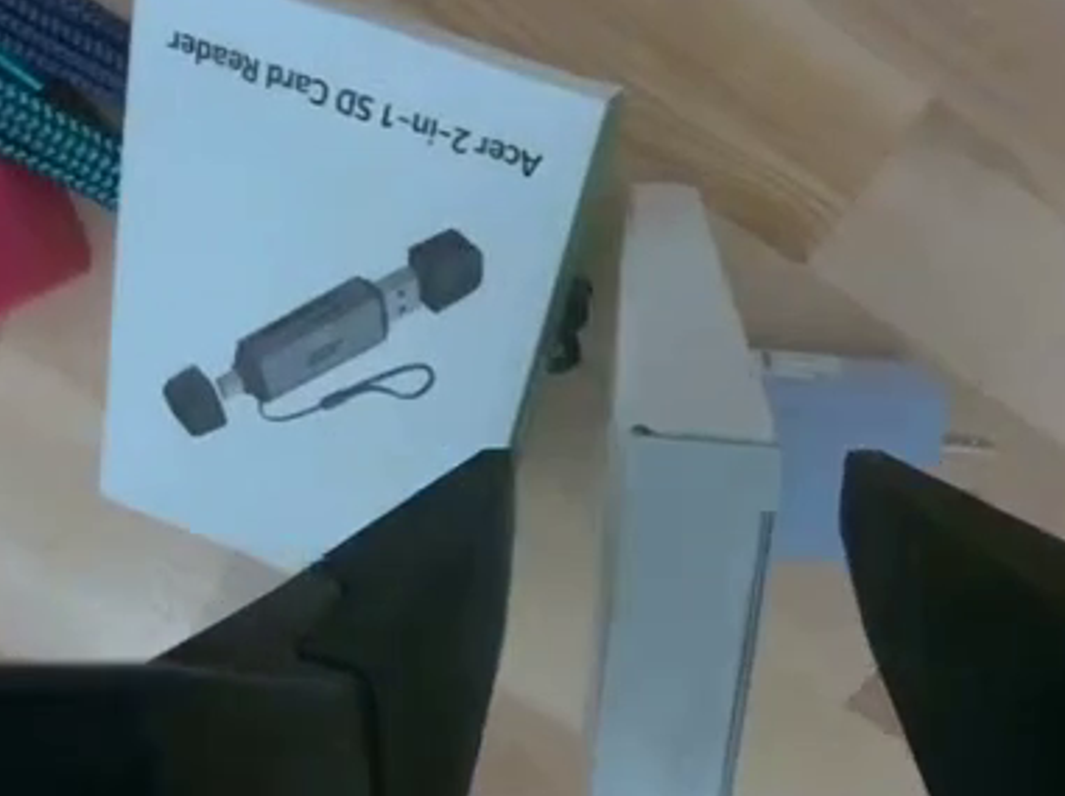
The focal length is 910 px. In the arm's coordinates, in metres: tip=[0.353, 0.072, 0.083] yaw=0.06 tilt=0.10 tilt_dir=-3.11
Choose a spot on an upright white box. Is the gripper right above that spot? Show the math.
Upright white box: pixel (675, 515)
Going straight down, the gripper lands at: (681, 481)
Error right in the image ≈ -0.001 m
Error up in the image ≈ 0.007 m (as if seen from straight overhead; perspective puts the point's pixel below the landing spot)
Image right, in the arm's axes = (cos(yaw), sin(yaw)) = (cos(0.06), sin(0.06)) = (0.998, 0.060)
Image up, in the arm's axes = (-sin(yaw), cos(yaw)) = (-0.060, 0.998)
Move = error right × image right + error up × image up = -0.001 × (0.998, 0.060) + 0.007 × (-0.060, 0.998) = (-0.001, 0.007) m
Target = tip + move = (0.353, 0.072) + (-0.001, 0.007) = (0.352, 0.079) m
Distance to move = √((-0.001)² + 0.007²) = 0.007 m
Lined up (within 0.02 m)? 0.007 < 0.02, so yes
